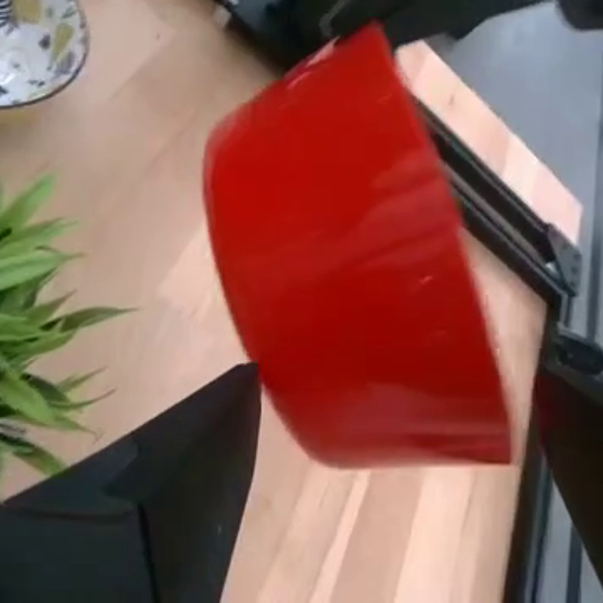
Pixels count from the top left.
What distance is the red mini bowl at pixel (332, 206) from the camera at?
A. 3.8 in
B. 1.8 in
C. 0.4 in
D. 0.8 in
A. 3.8 in
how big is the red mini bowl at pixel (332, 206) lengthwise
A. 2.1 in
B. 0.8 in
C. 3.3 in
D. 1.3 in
C. 3.3 in
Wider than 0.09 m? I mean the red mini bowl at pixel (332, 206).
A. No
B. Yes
A. No
